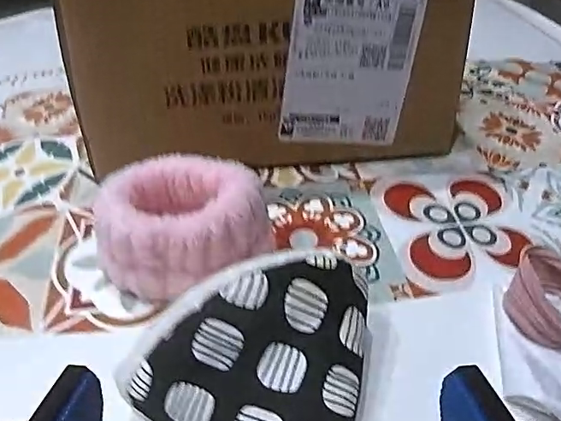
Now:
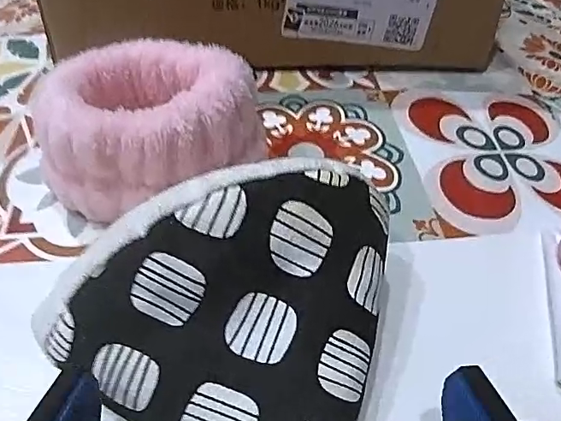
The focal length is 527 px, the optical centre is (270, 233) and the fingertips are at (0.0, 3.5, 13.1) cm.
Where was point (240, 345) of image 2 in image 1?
[268, 380]
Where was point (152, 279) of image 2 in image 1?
[206, 337]
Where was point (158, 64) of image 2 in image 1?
[188, 176]
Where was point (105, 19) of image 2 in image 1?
[135, 131]
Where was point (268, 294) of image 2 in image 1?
[285, 344]
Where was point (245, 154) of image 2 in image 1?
[259, 244]
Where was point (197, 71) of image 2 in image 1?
[219, 182]
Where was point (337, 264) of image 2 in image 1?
[332, 322]
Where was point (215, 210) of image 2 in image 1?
[247, 289]
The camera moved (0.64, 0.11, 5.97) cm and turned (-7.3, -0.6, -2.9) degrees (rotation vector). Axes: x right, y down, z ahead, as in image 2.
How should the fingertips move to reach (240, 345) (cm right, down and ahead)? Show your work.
Match in image 1: (268, 380)
Lens distortion: small
Corrected for the turn = (268, 380) rotated by (7.3, 0.6, 2.9) degrees = (268, 310)
Disparity in y = 310 − 345 = -35 px
Pixels from centre = 310 − 233 = 77 px
Depth = (focal length × move down − pixels from centre × move ahead) ÷ disparity = (527 × 0.11 − 77 × 5.97) ÷ (-35) = (57.97 − 459.69) ÷ (-35) = -401.72 ÷ (-35) = 11.5 cm
Right of the camera = (x − centre x) × depth ÷ focal length = (240 − 270) × 11.5 ÷ 527 = -0.7 cm
Down from the camera = (y − centre y) × depth ÷ focal length = (345 − 233) × 11.5 ÷ 527 = 2.4 cm
Offset = (right, down, depth) − fingertips = (-0.7, 2.4, 11.5) − (0.0, 3.5, 13.1) = (-0.7, -1.1, -1.6) cm
Between the fingers? maybe
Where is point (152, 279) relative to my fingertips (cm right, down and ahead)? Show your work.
Match in image 1: (206, 337)
Lens distortion: small
Corrected for the turn = (206, 337) rotated by (7.3, 0.6, 2.9) degrees = (209, 265)
Disparity in x = 209 − 152 = 57 px
Pixels from centre = 209 − 270 = -61 px
Depth = (focal length × move right − pixels from centre × move ahead) ÷ disparity = (527 × 0.64 − (-61) × 5.97) ÷ 57 = (337.28 − (-364.17)) ÷ 57 = 701.45 ÷ 57 = 12.3 cm
Right of the camera = (x − centre x) × depth ÷ focal length = (152 − 270) × 12.3 ÷ 527 = -2.8 cm
Down from the camera = (y − centre y) × depth ÷ focal length = (279 − 233) × 12.3 ÷ 527 = 1.1 cm
Offset = (right, down, depth) − fingertips = (-2.8, 1.1, 12.3) − (0.0, 3.5, 13.1) = (-2.8, -2.4, -0.8) cm
Between the fingers? no
